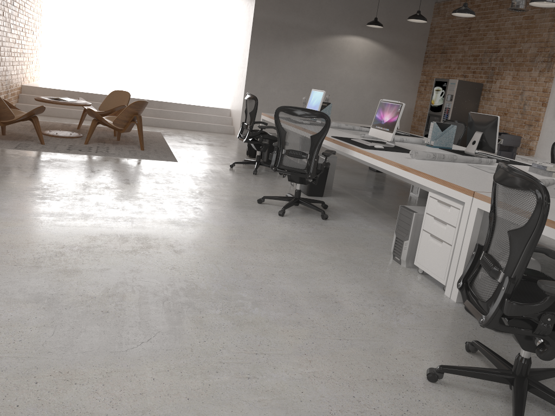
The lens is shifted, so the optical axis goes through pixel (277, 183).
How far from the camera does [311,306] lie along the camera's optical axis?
9.56 ft

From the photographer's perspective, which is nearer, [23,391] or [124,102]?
[23,391]

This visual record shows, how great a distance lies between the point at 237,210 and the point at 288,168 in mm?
656

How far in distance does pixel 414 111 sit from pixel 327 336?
988cm

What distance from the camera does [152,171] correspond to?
5.98 metres

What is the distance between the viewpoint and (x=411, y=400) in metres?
2.14

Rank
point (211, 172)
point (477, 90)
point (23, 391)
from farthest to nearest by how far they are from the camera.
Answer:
point (477, 90), point (211, 172), point (23, 391)

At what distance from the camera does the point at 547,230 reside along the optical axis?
263cm

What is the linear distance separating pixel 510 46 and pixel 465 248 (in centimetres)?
711

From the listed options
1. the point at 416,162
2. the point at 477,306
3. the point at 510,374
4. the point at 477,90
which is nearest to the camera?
the point at 510,374

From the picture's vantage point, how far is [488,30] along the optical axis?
9467 mm

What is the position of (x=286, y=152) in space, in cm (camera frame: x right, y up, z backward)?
(9, 31, -481)

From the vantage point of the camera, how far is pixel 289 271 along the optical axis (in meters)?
3.42

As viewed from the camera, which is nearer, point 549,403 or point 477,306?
point 549,403

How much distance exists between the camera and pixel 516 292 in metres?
2.29

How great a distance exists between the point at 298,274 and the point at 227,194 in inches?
85.5

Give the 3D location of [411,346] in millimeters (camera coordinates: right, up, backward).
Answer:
(730, -885, -2611)

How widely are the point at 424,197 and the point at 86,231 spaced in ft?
15.2

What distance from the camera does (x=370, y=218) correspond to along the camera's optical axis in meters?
5.21

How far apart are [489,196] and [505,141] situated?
6032 millimetres

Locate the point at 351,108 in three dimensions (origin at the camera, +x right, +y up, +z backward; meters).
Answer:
(1.71, 1.75, -11.12)

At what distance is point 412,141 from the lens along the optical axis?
6037mm

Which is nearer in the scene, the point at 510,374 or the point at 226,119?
the point at 510,374
